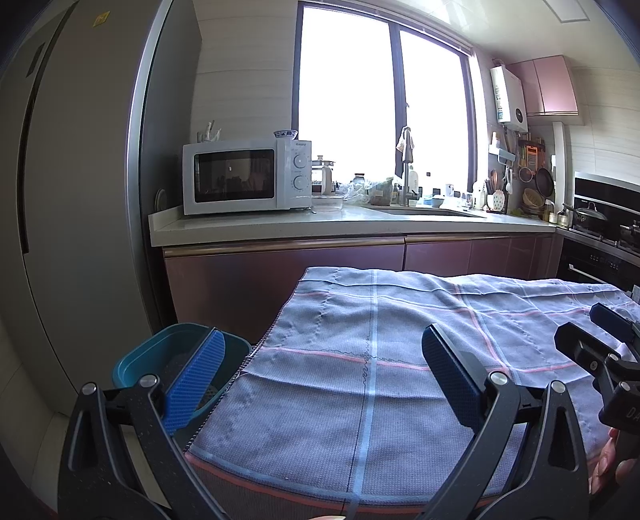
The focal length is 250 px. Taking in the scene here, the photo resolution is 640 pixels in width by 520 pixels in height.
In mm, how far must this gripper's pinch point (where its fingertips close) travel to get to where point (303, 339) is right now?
168

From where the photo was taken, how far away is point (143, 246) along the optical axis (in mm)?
507

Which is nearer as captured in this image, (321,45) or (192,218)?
(192,218)

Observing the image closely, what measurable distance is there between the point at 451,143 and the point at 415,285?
1.60 meters

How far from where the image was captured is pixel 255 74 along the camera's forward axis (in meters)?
0.94

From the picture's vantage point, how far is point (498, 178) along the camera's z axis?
1.46 metres

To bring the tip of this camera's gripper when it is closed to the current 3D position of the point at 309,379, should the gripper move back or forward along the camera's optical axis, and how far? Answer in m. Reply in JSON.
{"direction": "forward", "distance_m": 0.088}

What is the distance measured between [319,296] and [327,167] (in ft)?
2.60

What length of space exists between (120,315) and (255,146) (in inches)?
25.45

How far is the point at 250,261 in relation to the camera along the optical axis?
2.060 feet

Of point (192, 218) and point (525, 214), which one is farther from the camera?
point (525, 214)

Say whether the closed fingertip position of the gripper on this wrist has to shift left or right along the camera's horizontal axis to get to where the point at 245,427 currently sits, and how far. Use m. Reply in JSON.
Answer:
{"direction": "left", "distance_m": 0.062}

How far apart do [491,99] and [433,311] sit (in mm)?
2049

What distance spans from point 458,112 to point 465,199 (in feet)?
2.33

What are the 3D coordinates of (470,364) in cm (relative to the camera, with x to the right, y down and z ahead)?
(5.5, 3.9, 7.3)

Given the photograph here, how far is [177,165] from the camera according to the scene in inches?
31.06

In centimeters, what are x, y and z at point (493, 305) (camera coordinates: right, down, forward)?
(29.9, 8.3, 35.2)

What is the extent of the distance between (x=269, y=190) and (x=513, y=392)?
0.80 m

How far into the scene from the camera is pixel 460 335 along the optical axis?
284 millimetres

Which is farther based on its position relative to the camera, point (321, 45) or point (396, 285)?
point (321, 45)

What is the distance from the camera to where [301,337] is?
0.948ft

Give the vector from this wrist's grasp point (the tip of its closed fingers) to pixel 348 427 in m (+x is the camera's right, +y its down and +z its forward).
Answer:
(0.021, 0.103, 0.035)

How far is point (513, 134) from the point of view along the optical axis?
56.33 inches

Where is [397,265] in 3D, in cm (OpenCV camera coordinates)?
(23.6, 2.5, 76.1)

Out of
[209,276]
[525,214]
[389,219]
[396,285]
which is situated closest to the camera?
[396,285]

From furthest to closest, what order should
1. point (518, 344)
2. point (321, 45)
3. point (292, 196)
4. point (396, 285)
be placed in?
point (321, 45) > point (292, 196) > point (396, 285) > point (518, 344)

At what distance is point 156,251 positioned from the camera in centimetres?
57.6
